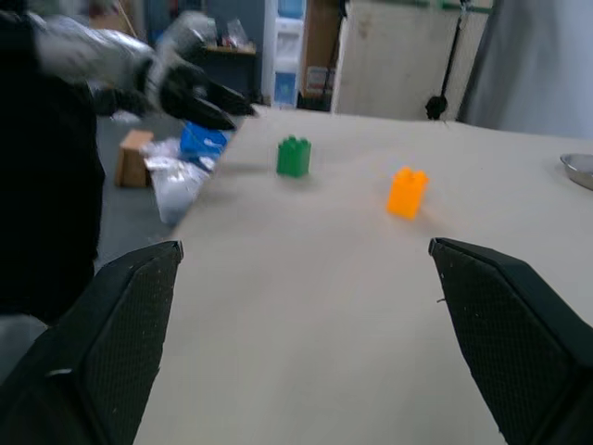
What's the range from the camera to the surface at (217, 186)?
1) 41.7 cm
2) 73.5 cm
1)
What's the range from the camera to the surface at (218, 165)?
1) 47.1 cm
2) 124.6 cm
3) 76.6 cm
1)
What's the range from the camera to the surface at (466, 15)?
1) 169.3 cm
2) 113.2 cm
2)
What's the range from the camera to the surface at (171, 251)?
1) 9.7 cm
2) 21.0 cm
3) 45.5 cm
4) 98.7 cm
1)
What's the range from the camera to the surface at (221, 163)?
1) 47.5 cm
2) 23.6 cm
1)
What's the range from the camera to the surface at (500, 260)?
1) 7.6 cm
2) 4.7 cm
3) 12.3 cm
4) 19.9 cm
1)
